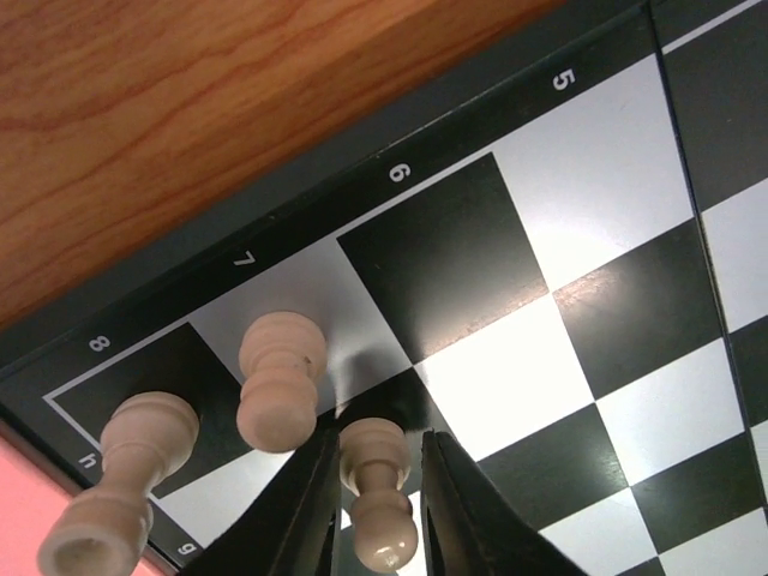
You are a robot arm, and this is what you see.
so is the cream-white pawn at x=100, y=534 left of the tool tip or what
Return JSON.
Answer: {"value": true}
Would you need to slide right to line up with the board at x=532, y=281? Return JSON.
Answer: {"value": true}
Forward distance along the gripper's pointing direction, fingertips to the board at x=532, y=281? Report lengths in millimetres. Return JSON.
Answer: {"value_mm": 13}
